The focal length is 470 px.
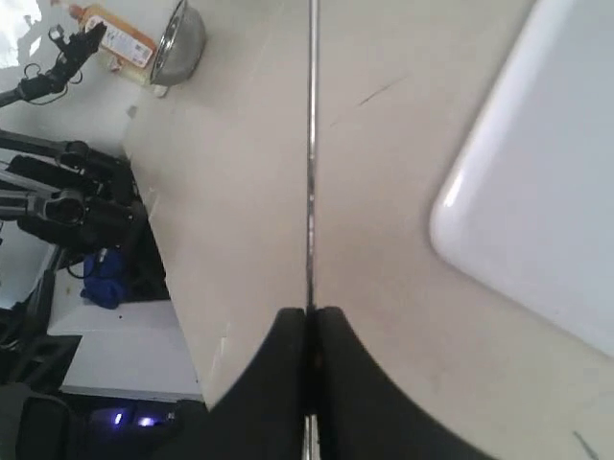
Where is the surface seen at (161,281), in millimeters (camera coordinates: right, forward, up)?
(-393, 1295, -191)

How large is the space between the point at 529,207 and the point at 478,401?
103 millimetres

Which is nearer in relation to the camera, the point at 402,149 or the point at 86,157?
the point at 402,149

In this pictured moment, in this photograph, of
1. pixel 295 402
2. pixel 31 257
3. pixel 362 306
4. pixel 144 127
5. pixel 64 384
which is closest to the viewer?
pixel 295 402

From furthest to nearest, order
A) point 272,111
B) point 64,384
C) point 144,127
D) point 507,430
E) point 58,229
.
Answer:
point 144,127 > point 64,384 > point 58,229 > point 272,111 > point 507,430

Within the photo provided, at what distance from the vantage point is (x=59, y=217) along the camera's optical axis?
3.429 feet

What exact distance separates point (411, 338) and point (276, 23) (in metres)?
0.591

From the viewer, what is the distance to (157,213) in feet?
3.342

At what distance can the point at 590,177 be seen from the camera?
228 millimetres

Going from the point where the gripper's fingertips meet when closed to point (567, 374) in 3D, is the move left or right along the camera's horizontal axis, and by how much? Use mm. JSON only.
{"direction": "right", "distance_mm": 113}

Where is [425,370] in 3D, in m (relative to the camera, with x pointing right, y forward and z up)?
(0.069, 0.276, -0.092)

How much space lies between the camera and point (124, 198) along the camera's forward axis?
57.87 inches

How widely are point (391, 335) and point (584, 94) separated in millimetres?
177

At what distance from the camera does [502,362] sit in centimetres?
23.7

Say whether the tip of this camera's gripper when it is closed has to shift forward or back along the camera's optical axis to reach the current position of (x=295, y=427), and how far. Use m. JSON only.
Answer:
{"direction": "back", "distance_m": 0.051}

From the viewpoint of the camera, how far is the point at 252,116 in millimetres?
692

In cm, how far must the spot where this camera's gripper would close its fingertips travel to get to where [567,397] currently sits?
14.9

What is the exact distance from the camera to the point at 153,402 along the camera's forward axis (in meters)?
1.377

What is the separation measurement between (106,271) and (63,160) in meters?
0.690

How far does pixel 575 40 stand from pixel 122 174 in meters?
1.547

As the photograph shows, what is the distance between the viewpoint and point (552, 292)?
225 mm

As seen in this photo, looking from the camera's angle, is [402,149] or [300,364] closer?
[300,364]

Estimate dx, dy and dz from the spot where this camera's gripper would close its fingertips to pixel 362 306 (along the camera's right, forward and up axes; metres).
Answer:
(0.039, 0.222, -0.035)

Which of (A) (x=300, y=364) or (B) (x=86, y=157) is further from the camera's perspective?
(B) (x=86, y=157)

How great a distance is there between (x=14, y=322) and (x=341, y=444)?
59.92 inches

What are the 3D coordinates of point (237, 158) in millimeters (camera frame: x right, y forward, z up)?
(-99, 687, 77)

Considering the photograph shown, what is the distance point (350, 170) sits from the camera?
0.416m
